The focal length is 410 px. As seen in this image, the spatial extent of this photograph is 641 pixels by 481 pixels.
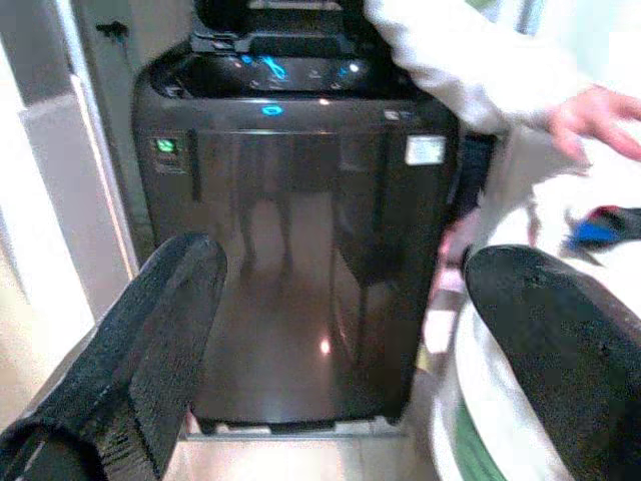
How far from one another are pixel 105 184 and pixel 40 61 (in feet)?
0.567

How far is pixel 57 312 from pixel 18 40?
341 mm

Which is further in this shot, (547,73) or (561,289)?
(547,73)

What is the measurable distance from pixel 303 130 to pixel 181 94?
184 millimetres

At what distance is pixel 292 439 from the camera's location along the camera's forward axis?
35.51 inches

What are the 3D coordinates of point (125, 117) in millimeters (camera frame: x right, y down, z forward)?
(-289, -174, 597)

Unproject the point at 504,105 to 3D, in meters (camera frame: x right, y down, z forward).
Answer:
(0.212, -0.150, 0.468)

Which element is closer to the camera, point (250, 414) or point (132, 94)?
point (132, 94)

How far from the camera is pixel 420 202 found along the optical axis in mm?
627

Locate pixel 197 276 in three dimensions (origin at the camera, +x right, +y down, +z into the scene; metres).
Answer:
(-0.026, 0.008, 0.084)

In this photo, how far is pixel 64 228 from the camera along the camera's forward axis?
0.510 m

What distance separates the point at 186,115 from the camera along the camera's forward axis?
56.4 centimetres

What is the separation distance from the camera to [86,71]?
0.525 metres

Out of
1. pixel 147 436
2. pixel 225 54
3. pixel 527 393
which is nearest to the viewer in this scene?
pixel 147 436

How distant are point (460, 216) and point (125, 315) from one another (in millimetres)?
654

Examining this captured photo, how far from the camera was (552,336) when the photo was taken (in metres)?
0.076

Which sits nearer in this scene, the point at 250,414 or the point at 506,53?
the point at 506,53

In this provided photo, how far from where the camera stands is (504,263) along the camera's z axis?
89mm

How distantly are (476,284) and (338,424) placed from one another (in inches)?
35.76

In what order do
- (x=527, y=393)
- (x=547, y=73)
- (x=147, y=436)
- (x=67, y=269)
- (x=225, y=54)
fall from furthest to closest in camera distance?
1. (x=225, y=54)
2. (x=67, y=269)
3. (x=547, y=73)
4. (x=527, y=393)
5. (x=147, y=436)

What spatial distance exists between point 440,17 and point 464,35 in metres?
0.035

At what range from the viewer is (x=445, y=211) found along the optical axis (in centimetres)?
64.3

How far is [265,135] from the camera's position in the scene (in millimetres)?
574
